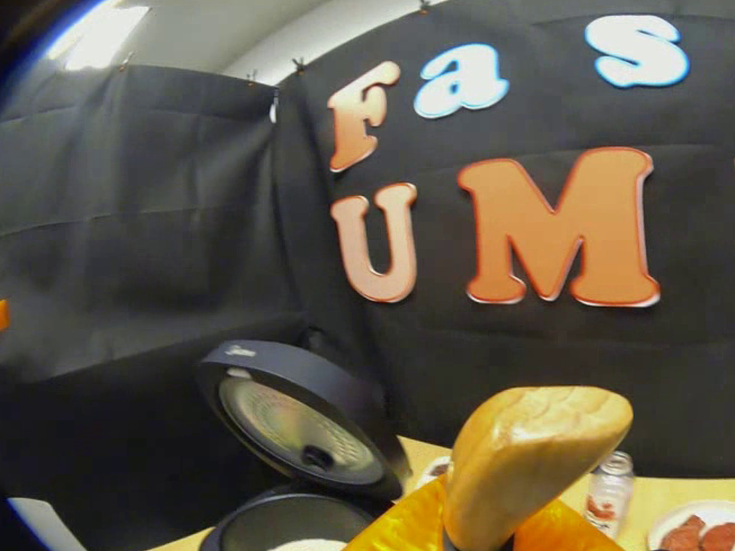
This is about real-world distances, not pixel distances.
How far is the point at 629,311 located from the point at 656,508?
15.25 inches

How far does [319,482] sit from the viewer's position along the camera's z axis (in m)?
0.37

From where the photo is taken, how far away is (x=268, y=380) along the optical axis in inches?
10.79

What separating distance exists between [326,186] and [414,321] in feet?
1.64

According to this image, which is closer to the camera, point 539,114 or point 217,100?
point 539,114

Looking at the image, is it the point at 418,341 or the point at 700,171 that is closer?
the point at 700,171

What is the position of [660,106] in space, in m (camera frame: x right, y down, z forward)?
(0.447, -0.350, 0.398)

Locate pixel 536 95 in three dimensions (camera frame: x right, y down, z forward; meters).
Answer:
(0.284, -0.402, 0.560)

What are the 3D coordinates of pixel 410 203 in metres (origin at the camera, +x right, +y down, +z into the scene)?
(0.089, -0.180, 0.785)

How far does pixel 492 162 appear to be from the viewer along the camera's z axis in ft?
2.08

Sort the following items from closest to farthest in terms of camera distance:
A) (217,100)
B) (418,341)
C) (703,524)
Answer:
1. (703,524)
2. (418,341)
3. (217,100)

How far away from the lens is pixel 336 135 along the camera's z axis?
3.152ft

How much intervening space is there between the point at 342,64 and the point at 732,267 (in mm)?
1146

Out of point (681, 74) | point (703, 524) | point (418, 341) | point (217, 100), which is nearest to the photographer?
point (703, 524)

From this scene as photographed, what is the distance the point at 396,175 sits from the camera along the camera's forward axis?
2.669ft

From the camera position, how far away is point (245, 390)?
1.108 feet

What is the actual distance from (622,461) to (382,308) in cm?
66.3

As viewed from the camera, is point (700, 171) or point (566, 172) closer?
point (700, 171)

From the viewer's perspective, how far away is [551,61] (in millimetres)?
529

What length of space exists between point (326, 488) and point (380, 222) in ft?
2.16

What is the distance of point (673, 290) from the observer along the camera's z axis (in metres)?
0.41

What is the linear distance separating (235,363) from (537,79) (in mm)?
712

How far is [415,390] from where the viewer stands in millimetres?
833
